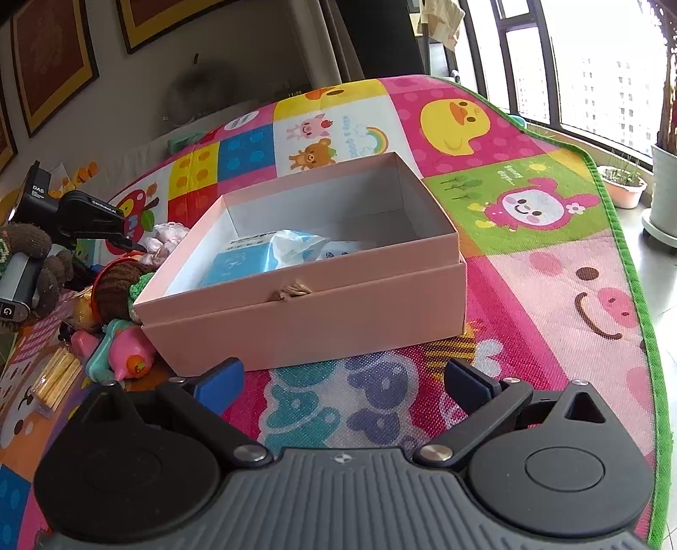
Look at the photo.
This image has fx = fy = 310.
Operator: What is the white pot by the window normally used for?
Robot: It is used for holding a growing plant.
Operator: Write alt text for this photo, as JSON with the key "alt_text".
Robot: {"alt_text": "A black gripper in front of an open pink box holding a light blue packet, on a colourful mat with cartoon animals, with small toys to the left and large windows behind."}
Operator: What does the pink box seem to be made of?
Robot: Cardboard or stiff paperboard
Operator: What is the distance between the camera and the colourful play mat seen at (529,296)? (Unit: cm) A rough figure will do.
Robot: Roughly 19 cm
